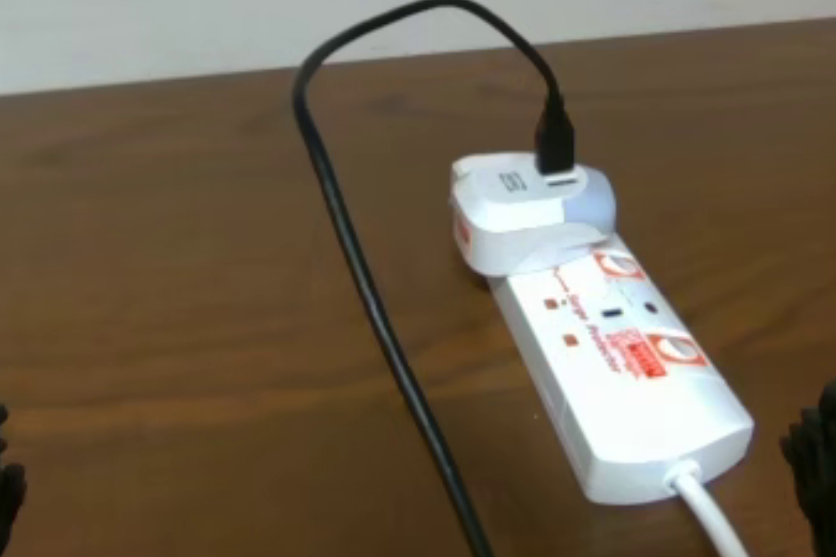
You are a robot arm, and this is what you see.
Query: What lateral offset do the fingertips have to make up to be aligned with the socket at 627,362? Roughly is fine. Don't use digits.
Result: Nine centimetres right.
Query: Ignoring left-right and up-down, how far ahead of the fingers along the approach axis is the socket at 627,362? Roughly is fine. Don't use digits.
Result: Seventeen centimetres.
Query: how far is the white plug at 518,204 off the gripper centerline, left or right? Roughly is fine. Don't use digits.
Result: Six centimetres right.
